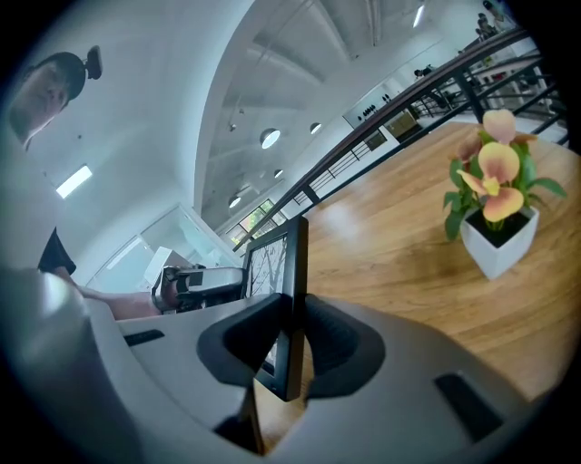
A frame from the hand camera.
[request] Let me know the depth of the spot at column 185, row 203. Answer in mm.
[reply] Approximately 2188 mm.
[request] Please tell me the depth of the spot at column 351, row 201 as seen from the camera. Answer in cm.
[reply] Approximately 53.2 cm.
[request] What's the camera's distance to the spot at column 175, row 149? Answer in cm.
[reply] Approximately 150.4 cm.
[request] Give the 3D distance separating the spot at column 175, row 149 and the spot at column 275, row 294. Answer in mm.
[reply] Approximately 2542 mm.
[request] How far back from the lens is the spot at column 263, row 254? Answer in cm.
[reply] Approximately 14.6 cm.
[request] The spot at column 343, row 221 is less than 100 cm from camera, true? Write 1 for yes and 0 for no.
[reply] 1
